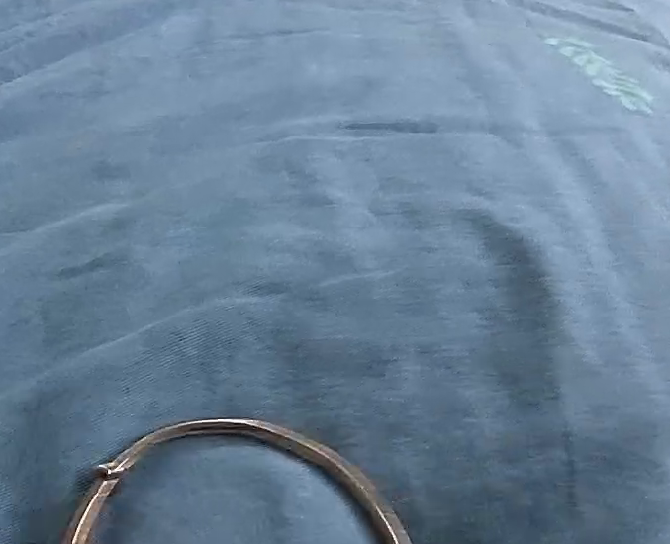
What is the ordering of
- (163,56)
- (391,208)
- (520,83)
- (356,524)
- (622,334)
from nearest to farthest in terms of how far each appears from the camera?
(356,524) → (622,334) → (391,208) → (163,56) → (520,83)

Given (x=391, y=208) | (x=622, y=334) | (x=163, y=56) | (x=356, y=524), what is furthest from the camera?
(x=163, y=56)

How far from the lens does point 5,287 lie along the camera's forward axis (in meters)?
0.139

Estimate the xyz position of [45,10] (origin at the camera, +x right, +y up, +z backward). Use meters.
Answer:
(-0.155, 0.159, -0.299)

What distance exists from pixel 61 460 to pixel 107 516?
16 millimetres

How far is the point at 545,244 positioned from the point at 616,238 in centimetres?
3.1

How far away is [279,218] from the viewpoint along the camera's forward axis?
16.7 cm

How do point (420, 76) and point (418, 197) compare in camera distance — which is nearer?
point (418, 197)

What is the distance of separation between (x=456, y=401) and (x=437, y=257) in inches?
1.75

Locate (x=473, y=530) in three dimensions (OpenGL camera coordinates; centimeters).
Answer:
(2.9, -4.9, -10.9)

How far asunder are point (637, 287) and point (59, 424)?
0.159m

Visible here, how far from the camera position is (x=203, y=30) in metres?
0.272

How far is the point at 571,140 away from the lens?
22.8 centimetres

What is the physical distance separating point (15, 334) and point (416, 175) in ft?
0.411

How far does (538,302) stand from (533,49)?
0.697 ft

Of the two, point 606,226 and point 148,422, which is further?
point 606,226

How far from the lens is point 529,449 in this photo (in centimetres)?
12.3

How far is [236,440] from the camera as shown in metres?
0.117

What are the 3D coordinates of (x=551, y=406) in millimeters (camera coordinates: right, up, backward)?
(50, -28, -131)

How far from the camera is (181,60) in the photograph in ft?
0.796

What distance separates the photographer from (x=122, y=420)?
11.6 centimetres

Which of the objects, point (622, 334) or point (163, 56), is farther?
point (163, 56)

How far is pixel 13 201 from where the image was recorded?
6.48 inches
